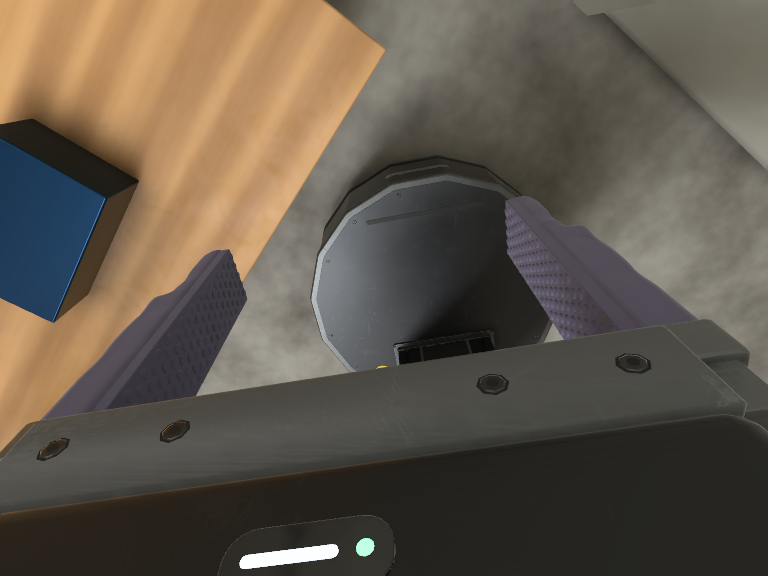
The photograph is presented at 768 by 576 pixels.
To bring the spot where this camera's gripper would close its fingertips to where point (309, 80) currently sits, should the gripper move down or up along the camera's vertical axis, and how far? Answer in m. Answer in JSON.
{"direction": "up", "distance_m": 0.166}

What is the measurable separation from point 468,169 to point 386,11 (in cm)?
39.4

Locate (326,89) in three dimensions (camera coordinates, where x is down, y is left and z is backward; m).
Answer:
(-0.175, 0.051, -0.398)

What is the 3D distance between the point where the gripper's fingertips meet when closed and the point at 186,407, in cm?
11.7

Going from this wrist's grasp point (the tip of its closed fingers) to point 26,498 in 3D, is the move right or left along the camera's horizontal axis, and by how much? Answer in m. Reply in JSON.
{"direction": "left", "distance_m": 0.045}

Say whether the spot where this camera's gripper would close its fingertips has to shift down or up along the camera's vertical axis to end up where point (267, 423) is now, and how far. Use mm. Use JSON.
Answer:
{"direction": "down", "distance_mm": 36}

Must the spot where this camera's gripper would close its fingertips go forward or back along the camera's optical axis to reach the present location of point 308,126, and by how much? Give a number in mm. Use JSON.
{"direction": "forward", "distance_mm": 226}

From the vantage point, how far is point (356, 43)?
1.252ft

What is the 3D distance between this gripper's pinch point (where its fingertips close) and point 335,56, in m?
0.274

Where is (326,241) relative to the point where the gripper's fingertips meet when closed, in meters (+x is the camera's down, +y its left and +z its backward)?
(-0.087, 0.120, -0.803)

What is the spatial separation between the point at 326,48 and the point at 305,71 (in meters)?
0.026

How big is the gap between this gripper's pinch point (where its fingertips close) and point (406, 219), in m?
0.793

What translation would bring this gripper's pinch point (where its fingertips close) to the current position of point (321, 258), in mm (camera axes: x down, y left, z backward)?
(-51, 133, -820)

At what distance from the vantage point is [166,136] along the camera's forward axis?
16.29 inches

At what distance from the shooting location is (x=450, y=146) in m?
1.140

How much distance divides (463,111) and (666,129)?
513mm

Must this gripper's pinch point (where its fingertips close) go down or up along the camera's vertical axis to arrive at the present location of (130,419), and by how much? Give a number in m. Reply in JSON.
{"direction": "down", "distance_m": 0.037}

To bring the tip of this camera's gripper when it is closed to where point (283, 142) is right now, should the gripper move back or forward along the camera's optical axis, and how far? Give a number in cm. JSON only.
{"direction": "forward", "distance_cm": 23.3}

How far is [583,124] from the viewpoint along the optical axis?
1.120 m

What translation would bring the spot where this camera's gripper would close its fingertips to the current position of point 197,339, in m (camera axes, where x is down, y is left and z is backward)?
(0.031, 0.054, 0.040)
